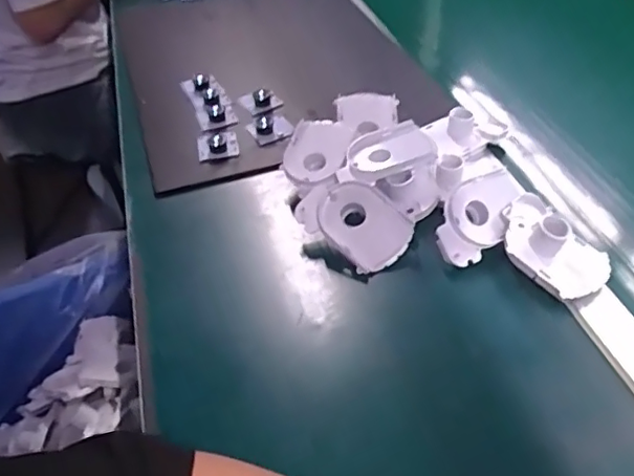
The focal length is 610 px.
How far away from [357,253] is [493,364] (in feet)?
0.488

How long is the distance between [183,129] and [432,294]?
364 mm

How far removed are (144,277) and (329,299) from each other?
0.170m

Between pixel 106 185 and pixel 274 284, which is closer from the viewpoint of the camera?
pixel 274 284

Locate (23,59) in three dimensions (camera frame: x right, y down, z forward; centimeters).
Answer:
(-49.4, -30.1, 101.8)

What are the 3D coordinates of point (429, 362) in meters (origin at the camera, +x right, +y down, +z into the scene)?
(0.091, 0.101, 0.494)

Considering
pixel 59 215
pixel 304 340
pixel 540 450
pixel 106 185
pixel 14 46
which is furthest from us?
pixel 59 215

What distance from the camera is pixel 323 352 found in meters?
0.511

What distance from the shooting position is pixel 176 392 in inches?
19.80

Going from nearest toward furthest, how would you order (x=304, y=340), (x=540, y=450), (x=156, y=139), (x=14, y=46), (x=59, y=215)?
(x=540, y=450), (x=304, y=340), (x=156, y=139), (x=14, y=46), (x=59, y=215)

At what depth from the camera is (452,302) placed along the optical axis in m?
0.522

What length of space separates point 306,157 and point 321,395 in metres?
0.245

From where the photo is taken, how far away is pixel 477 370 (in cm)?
48.2

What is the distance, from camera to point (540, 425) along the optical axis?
17.76 inches

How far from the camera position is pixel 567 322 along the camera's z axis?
490 millimetres

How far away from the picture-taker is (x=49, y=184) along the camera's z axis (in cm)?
146.0

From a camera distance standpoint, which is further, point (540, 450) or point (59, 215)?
point (59, 215)

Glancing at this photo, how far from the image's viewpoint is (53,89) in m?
1.076

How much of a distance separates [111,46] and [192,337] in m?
0.802

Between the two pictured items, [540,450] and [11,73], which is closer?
[540,450]

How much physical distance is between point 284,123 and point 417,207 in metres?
0.234

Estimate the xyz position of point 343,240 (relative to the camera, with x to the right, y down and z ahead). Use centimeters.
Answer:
(2.4, 0.2, 55.9)

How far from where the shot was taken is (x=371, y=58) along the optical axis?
4.109ft
